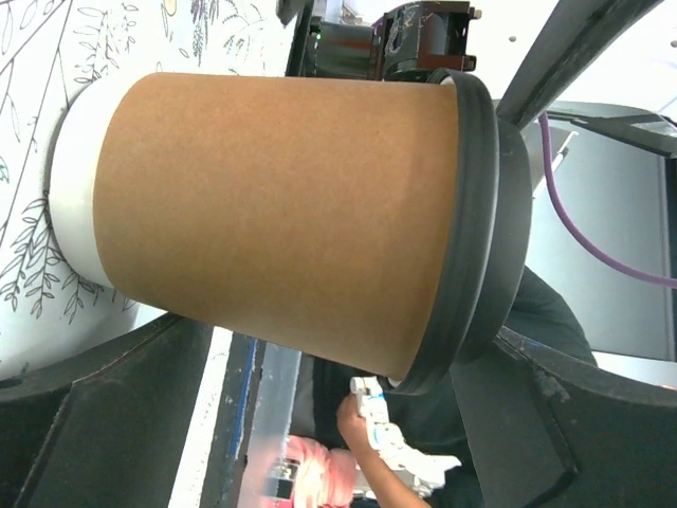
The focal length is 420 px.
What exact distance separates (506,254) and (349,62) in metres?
0.345

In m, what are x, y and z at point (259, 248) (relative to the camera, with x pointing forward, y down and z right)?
(0.088, -0.002, -0.015)

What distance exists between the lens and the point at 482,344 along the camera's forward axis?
0.096 metres

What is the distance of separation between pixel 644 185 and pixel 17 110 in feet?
12.744

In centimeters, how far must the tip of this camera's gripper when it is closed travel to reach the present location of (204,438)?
15.3

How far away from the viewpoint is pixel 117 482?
0.085 meters

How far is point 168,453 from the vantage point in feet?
0.365

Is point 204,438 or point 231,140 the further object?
point 204,438

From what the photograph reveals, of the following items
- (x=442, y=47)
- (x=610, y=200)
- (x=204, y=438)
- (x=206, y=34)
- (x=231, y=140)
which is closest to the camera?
(x=231, y=140)

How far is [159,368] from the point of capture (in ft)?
0.343

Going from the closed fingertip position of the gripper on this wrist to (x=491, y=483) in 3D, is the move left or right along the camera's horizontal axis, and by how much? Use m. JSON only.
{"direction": "right", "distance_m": 0.042}

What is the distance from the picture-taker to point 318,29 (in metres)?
0.377

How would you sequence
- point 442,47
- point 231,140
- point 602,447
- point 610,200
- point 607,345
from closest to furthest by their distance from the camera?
point 602,447, point 231,140, point 442,47, point 607,345, point 610,200

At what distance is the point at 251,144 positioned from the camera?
89 millimetres

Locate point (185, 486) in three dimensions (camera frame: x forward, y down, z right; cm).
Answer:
(22.4, 12.4, -7.9)

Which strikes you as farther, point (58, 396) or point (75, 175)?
point (75, 175)

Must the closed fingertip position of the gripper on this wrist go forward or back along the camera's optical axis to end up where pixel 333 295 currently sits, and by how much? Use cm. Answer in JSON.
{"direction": "back", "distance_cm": 6.2}

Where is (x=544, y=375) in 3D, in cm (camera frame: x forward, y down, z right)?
(8.1, 2.3, 4.2)

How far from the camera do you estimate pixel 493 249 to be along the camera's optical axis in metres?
0.084

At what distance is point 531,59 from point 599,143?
11.895 feet

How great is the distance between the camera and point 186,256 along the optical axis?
9.3 cm

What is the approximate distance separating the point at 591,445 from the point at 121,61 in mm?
143

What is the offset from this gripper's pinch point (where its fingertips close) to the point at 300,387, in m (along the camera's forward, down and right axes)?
(0.902, 0.312, -0.073)

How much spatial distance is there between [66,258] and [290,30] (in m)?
0.282

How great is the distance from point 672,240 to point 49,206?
4042mm

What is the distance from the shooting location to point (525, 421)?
8.6cm

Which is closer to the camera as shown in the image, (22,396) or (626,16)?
(22,396)
